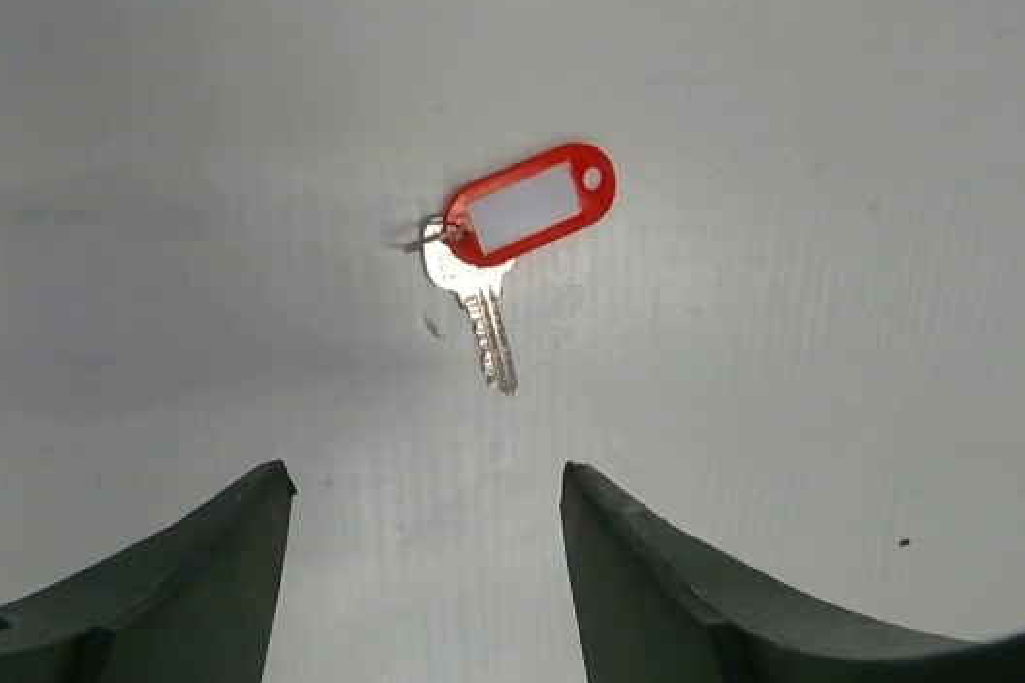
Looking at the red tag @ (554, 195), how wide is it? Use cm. 2.2
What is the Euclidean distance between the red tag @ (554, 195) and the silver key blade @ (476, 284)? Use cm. 3.1
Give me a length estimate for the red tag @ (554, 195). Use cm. 4.8
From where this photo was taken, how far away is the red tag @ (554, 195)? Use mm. 202
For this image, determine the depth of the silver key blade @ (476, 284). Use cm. 20.3
